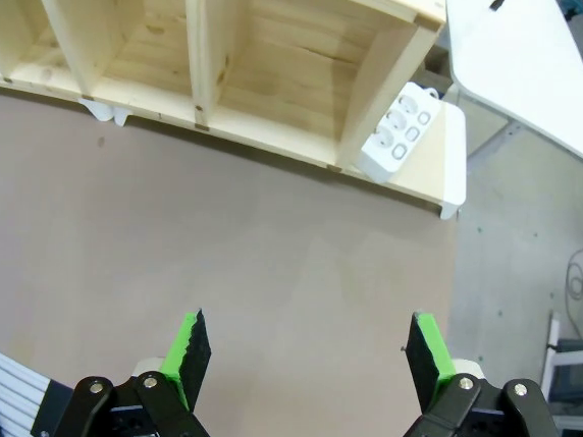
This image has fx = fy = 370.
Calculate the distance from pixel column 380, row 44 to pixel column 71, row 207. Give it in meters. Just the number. 0.479
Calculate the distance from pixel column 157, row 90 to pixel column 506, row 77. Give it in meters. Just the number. 0.798
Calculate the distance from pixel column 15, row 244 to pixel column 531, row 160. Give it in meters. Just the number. 2.398
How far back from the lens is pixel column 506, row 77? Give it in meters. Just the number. 0.766
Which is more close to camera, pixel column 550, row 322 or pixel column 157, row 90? pixel column 157, row 90
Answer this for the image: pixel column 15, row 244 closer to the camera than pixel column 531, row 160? Yes.
